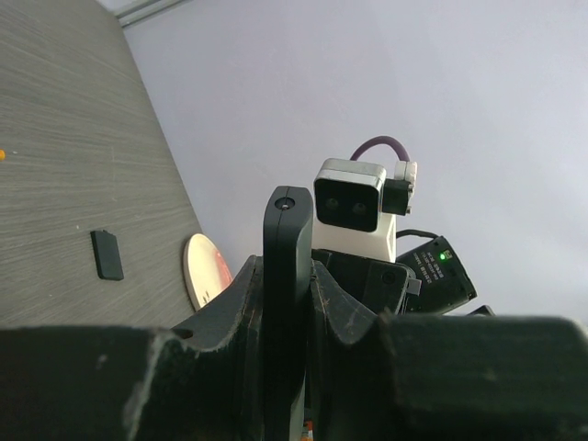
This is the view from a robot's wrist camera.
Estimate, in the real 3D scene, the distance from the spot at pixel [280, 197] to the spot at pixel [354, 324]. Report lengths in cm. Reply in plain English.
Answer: The distance is about 4.4 cm.
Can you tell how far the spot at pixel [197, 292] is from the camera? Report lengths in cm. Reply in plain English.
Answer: About 59.3 cm.
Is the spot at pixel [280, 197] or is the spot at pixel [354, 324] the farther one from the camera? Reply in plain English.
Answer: The spot at pixel [280, 197] is more distant.
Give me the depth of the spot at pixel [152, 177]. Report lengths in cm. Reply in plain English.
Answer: It's roughly 62.0 cm from the lens.
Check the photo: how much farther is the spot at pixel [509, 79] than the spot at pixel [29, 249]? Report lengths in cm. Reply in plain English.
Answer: 43.0 cm more distance.
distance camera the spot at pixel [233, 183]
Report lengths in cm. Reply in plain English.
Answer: 78.4 cm from the camera.
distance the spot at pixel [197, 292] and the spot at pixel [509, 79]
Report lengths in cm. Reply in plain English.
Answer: Around 74.9 cm.
